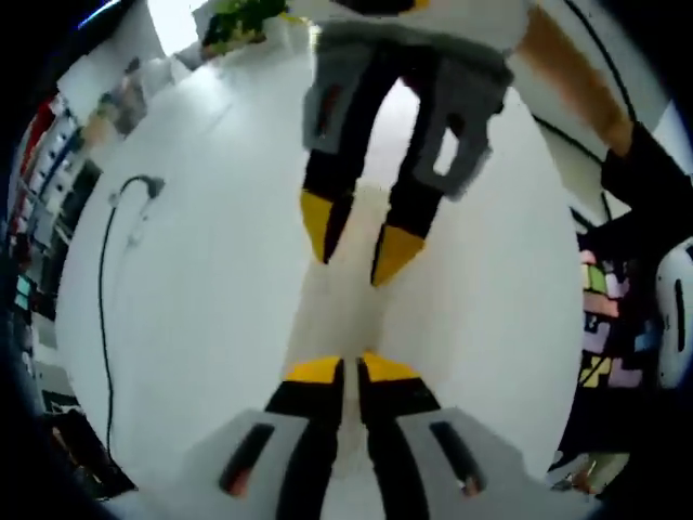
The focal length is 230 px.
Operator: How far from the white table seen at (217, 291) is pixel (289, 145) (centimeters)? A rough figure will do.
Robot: 19
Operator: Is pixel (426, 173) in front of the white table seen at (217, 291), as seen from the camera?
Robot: Yes
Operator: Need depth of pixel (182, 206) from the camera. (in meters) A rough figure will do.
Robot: 0.23
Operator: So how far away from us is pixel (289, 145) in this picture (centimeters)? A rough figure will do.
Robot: 25
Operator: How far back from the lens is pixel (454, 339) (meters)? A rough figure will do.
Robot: 0.16
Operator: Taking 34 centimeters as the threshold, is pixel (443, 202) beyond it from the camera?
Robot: No
